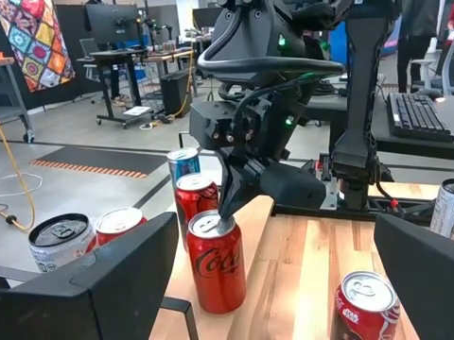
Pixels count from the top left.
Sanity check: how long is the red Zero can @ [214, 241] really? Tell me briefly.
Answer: Best guess, 13.1 centimeters.
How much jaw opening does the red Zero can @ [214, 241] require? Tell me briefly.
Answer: Close to 6.1 centimeters.
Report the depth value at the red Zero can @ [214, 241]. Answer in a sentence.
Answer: It's roughly 34.4 centimeters from the lens.
